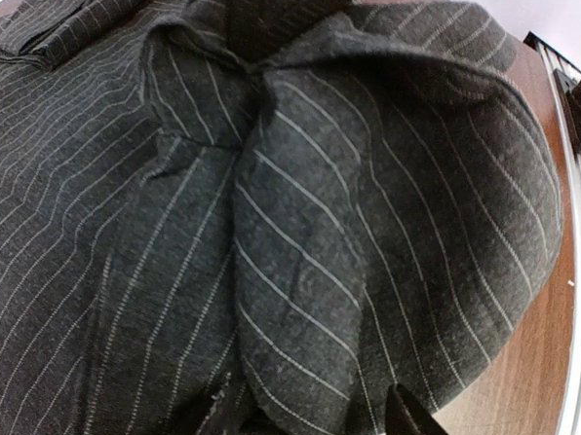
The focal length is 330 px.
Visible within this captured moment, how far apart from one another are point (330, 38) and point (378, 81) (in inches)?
0.78

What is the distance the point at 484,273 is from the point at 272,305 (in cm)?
5.9

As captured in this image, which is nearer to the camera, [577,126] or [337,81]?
[337,81]

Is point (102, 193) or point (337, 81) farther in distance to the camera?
point (102, 193)

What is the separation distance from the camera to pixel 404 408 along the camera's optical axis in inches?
2.74

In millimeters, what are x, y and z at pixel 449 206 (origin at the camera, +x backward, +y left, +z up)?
(-87, -46, 3)

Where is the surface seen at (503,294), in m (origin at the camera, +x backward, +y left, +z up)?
(-0.076, -0.059, -0.021)

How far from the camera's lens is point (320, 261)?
85mm

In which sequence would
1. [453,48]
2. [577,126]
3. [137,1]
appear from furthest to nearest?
[577,126] > [137,1] > [453,48]

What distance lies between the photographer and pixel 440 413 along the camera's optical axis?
113mm

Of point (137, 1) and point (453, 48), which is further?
point (137, 1)

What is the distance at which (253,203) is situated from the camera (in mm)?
89

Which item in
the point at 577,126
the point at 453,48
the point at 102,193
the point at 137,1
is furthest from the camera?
the point at 577,126

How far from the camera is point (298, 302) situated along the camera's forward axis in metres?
0.08

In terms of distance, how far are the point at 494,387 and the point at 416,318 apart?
81 millimetres

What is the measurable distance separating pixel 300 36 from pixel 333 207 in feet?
0.20

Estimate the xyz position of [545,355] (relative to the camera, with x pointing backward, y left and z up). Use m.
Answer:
(-0.130, -0.139, -0.075)

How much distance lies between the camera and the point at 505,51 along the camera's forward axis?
0.08 meters

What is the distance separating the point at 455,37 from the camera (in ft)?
0.26

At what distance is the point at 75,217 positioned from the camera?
129mm

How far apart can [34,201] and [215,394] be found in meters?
0.13

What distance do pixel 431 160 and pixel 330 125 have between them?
3.2cm

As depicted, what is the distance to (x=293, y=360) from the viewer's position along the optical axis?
80 mm
